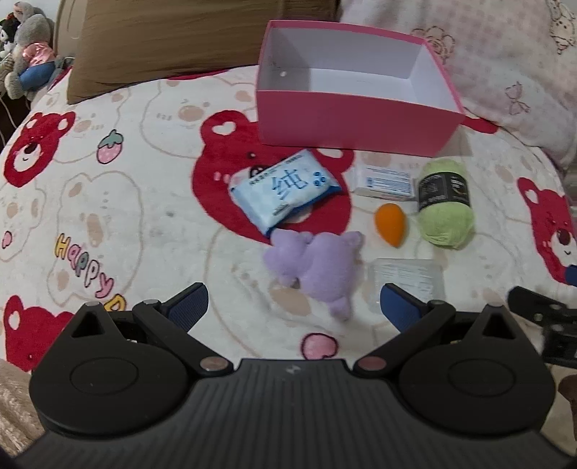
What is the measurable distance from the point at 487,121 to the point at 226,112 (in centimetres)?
52.1

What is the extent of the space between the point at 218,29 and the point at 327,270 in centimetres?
45.6

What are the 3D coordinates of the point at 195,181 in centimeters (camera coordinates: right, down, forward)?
(-13.5, -5.9, 36.0)

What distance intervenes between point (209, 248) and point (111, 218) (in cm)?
16.8

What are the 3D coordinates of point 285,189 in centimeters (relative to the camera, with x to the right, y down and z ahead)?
(-0.8, -4.1, 33.4)

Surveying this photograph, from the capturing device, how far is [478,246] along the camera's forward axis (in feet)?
1.054

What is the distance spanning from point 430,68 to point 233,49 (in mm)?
358

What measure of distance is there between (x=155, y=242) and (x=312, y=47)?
16.24 inches

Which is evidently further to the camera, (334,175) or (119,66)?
(119,66)

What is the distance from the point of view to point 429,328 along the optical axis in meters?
0.073

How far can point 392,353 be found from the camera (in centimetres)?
6.4

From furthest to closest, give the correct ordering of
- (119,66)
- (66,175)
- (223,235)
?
(119,66) → (66,175) → (223,235)

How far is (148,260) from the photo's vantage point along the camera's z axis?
1.002ft

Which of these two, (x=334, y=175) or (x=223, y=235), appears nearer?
(x=223, y=235)

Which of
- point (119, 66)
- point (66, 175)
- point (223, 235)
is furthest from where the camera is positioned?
point (119, 66)

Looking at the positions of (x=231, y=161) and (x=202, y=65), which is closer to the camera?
(x=231, y=161)

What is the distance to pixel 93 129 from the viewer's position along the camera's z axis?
16.12 inches

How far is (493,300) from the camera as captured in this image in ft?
0.928

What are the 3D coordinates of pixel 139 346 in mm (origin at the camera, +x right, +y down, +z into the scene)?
(-43, 35, 61)

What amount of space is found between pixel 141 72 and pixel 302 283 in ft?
1.690

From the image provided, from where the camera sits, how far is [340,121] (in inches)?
13.04

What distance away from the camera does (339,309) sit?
0.276 m

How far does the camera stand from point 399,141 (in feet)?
1.179
